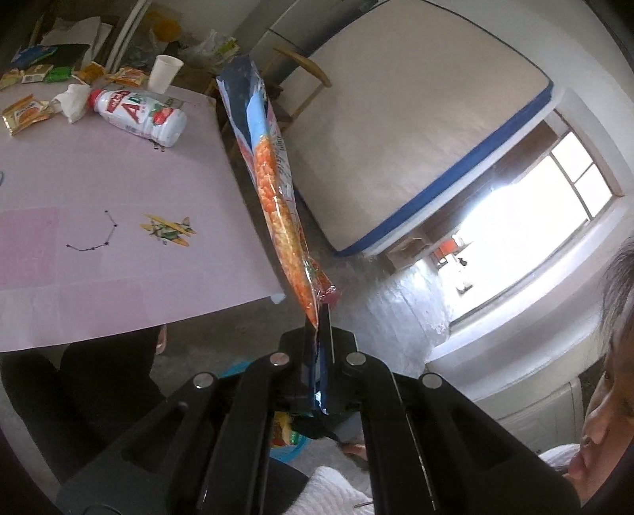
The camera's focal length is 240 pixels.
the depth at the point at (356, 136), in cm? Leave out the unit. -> 134.2
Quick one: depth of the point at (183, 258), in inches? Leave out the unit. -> 10.2
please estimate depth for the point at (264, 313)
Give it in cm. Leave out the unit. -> 89.1
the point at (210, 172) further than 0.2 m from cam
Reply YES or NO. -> YES
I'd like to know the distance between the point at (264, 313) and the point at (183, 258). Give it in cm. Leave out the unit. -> 67.0
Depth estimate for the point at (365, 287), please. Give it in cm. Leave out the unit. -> 150.7
